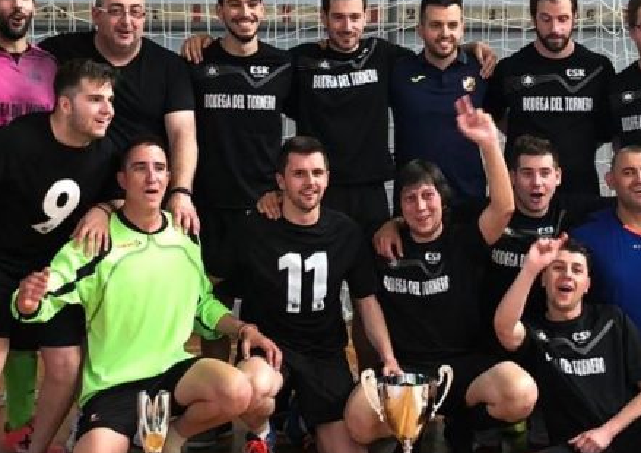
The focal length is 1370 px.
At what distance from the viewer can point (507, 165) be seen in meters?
4.94

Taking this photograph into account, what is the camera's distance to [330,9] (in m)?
5.00

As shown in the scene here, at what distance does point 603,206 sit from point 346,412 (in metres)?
1.15

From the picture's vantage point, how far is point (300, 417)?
5049 mm

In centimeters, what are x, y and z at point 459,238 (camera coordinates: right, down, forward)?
(48, 4, 476)

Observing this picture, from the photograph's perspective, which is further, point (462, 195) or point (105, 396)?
point (462, 195)

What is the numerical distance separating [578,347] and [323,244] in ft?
3.03

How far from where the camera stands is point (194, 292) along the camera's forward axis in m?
4.49

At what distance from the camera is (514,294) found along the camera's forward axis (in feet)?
14.4

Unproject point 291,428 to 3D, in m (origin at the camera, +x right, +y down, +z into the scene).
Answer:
(-0.11, 0.75, 5.08)

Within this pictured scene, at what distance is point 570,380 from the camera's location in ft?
14.4

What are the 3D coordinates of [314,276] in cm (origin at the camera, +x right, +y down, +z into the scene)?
(-2, 17, 467)

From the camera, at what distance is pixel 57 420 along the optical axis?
4.56 m

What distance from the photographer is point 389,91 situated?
16.9ft

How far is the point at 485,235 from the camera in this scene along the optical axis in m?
4.69

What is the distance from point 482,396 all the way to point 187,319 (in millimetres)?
1012

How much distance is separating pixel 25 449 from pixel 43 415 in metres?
0.42

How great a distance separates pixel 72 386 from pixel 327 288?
0.92m

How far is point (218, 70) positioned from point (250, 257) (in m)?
0.76
